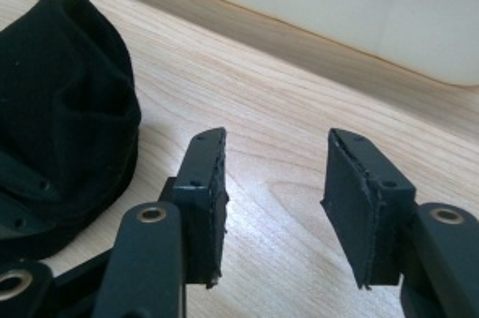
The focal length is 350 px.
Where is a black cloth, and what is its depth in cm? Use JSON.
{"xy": [43, 90], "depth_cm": 11.6}
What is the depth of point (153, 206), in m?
0.070
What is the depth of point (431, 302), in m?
0.063
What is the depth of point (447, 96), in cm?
16.2
